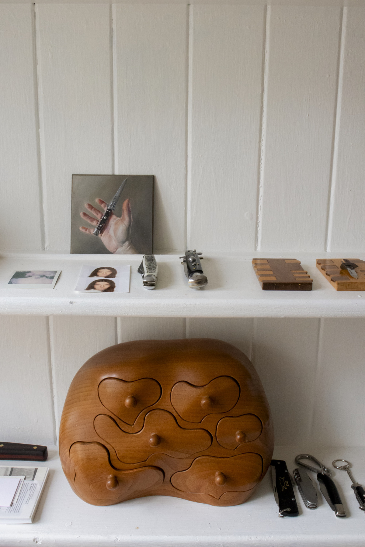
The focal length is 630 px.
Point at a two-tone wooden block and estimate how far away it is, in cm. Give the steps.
Position in the image: (282, 274)
Opposite edges: (253, 267), (312, 282)
Size in pixels = sqrt((312 - 253)**2 + (282 - 267)**2) = 61 px
Physical size ~ 8.6 cm
Distance = focal length * physical size / size in pixels = 630 * 8.6 / 61 = 88.8 cm
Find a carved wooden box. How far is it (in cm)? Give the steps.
Position in the image: (166, 424)
Opposite edges: (60, 430), (269, 419)
Size in pixels = sqrt((269 - 60)**2 + (430 - 419)**2) = 209 px
Physical size ~ 30.7 cm
Distance = focal length * physical size / size in pixels = 630 * 30.7 / 209 = 92.5 cm
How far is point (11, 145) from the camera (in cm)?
96.6
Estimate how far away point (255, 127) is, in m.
0.962
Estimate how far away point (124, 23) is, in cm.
92.7
